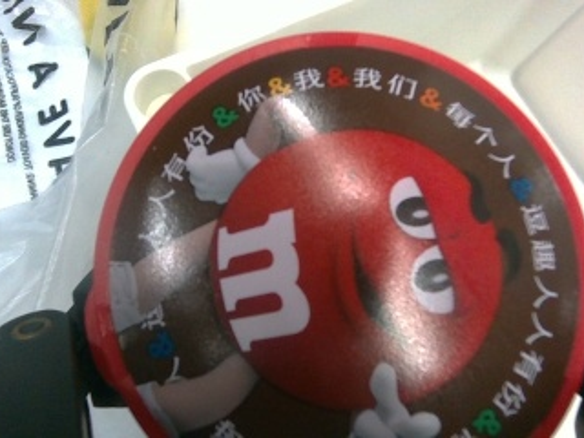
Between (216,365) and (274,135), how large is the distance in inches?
1.07

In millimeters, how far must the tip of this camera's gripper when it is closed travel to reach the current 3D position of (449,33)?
117

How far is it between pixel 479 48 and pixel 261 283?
0.637 ft

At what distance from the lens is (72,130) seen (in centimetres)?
18.3

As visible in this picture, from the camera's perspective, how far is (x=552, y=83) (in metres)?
0.193

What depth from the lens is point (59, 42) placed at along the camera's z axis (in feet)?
0.631

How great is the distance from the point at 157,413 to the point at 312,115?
1.51 inches

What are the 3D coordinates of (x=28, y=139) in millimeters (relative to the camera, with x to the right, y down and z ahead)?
(-124, -37, 180)

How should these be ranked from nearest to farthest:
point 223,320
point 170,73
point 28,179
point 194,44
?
point 223,320
point 170,73
point 28,179
point 194,44

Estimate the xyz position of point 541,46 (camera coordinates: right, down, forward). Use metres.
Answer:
(0.116, -0.080, 0.189)

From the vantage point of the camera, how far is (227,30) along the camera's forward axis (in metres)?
0.205

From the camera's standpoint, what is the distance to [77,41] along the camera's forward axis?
0.633 feet

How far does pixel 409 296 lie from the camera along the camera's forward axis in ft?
0.147

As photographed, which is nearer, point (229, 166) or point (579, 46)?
point (229, 166)

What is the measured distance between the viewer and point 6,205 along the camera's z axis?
0.172 m

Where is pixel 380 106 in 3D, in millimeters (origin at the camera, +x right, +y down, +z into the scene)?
(11, -14, 48)

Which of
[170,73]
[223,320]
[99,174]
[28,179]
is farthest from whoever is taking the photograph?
[28,179]

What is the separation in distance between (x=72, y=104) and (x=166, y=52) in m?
0.058

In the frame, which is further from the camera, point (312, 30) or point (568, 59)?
point (568, 59)

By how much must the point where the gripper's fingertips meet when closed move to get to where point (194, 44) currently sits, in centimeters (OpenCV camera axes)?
(-5.4, -9.8, 8.9)

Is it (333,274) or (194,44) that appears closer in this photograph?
(333,274)

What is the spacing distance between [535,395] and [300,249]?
1.21 inches

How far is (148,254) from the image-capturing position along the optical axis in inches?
1.78

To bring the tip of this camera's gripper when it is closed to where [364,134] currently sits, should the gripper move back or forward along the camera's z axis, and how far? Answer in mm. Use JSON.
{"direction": "back", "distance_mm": 65}

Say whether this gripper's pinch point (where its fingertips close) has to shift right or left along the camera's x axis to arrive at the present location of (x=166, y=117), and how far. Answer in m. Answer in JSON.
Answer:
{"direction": "left", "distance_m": 0.019}

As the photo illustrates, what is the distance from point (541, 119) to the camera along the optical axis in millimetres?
202
